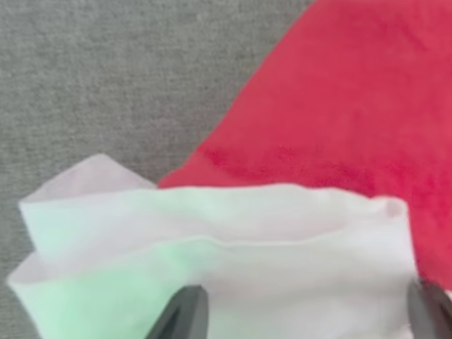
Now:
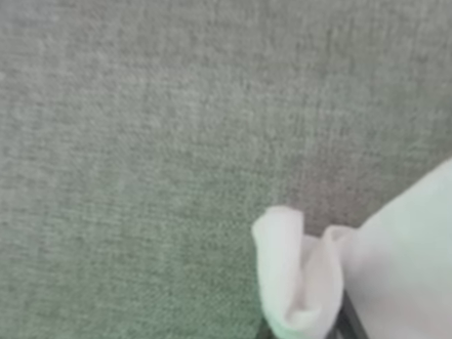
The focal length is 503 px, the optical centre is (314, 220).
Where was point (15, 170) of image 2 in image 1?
out of view
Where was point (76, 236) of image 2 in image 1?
out of view
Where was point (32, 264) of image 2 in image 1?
out of view
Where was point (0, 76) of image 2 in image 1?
out of view
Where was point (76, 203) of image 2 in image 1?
out of view
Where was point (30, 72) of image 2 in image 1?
out of view
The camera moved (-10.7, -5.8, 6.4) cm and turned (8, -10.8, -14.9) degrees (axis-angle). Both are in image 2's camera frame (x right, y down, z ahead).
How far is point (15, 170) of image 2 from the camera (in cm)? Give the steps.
Same point in image 1: out of view, so can't triangulate
Depth by eye ≈ 10.6 cm
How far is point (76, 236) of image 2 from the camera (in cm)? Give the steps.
Same point in image 1: out of view, so can't triangulate
Depth by eye ≈ 10.4 cm
